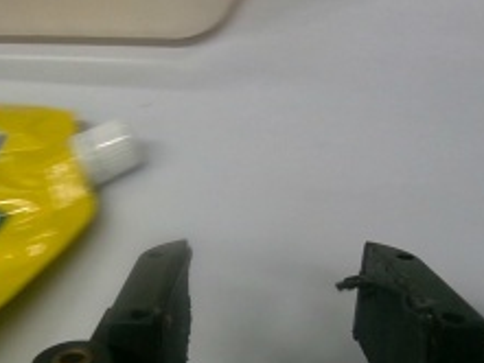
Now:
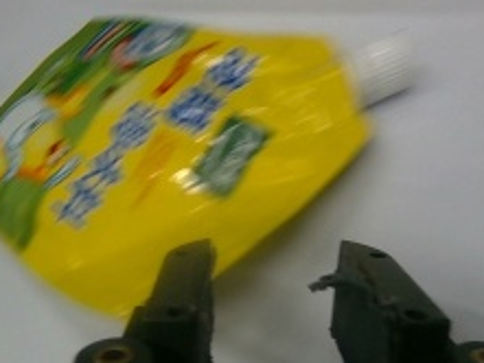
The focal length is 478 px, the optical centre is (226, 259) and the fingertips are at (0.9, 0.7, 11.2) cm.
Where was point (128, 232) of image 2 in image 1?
out of view
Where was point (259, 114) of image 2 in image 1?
out of view
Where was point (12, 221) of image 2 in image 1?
out of view
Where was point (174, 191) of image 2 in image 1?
out of view
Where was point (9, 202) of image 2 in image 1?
out of view
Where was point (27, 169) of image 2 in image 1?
out of view
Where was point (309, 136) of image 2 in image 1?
[44, 215]
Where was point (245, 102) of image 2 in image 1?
out of view
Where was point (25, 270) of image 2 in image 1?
out of view
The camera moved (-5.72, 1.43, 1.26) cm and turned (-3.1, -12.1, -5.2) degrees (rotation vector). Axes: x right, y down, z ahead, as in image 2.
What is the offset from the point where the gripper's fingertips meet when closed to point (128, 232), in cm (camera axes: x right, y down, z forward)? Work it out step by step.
Same point in image 1: out of view, so can't triangulate
Depth ≈ 17.8 cm
Right of the camera = (x - centre x) * depth / focal length = (128 - 226) * 17.8 / 478 = -3.6 cm
Down from the camera = (y - centre y) * depth / focal length = (232 - 259) * 17.8 / 478 = -1.0 cm
From the fingertips = (right, down, depth) - fingertips = (-3.6, -1.0, 17.8) - (0.9, 0.7, 11.2) = (-4.5, -1.7, 6.6) cm
Between the fingers? no
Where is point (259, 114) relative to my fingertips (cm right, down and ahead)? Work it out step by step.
Same point in image 1: out of view, so can't triangulate
Depth ≈ 18.2 cm
Right of the camera = (x - centre x) * depth / focal length = (259 - 226) * 18.2 / 478 = 1.3 cm
Down from the camera = (y - centre y) * depth / focal length = (114 - 259) * 18.2 / 478 = -5.5 cm
From the fingertips = (right, down, depth) - fingertips = (1.3, -5.5, 18.2) - (0.9, 0.7, 11.2) = (0.4, -6.2, 7.0) cm
Between the fingers? no
